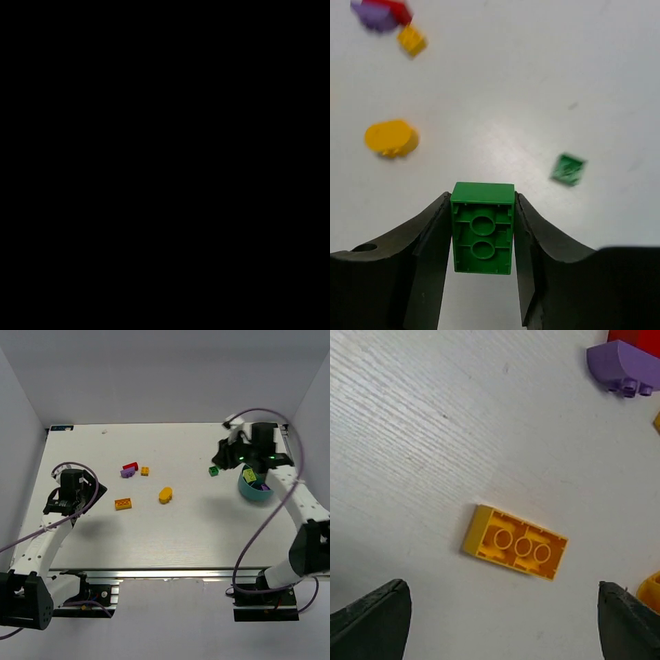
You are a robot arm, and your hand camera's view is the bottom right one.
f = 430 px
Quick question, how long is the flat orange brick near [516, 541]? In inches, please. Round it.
3 inches
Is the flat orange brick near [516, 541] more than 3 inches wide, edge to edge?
No
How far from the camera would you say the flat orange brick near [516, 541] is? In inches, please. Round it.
11 inches
